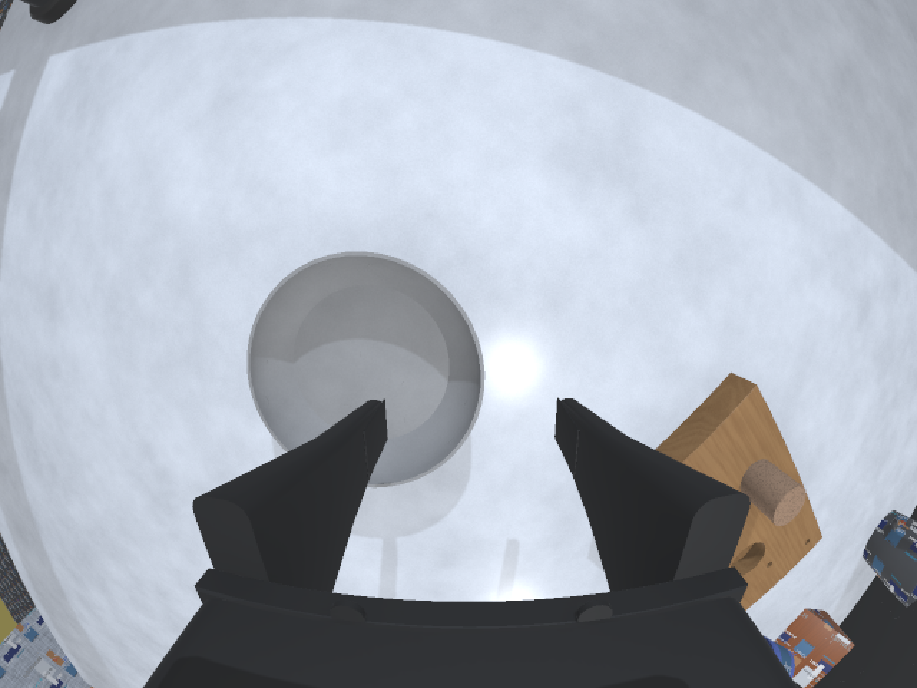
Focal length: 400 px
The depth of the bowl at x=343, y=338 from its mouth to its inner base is 2.2 centimeters.
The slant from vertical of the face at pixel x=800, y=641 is 45°.
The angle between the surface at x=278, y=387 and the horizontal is 51°.
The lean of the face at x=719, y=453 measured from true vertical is 90°.
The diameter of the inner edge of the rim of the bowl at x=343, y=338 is 10.6 centimeters.
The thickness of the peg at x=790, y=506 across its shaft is 2.6 centimeters.
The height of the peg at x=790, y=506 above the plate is 3.5 centimeters.
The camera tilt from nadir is 12°.
